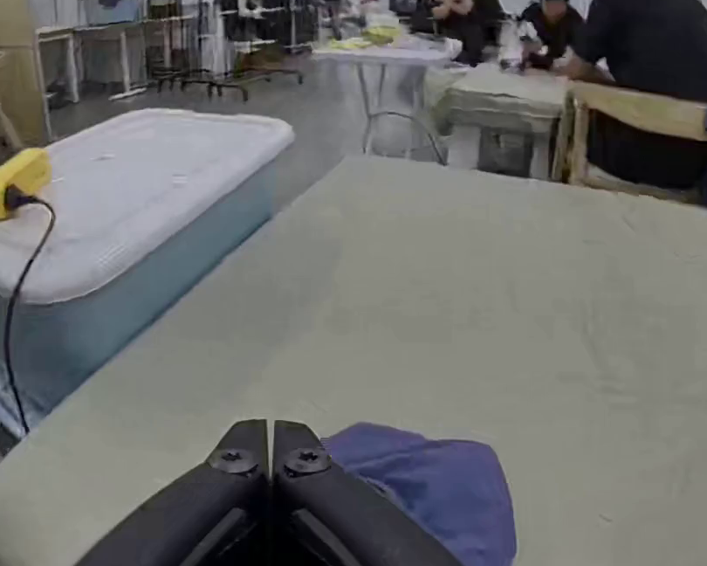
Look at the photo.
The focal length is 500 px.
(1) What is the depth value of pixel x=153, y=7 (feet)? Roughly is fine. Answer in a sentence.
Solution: Pixel x=153, y=7 sits about 14 feet away.
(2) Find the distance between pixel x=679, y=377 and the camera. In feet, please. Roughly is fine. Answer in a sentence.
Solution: That's 2 feet.
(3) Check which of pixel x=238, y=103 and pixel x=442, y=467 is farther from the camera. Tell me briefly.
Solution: Pixel x=238, y=103, by depth.
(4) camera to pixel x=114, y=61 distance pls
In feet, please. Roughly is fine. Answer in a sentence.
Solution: It's roughly 14 feet from the lens.
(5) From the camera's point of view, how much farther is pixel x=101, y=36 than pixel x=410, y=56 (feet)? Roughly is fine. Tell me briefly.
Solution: 8 feet behind.
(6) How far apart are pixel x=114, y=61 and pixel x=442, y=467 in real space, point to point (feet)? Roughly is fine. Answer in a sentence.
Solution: The distance is about 17 feet.
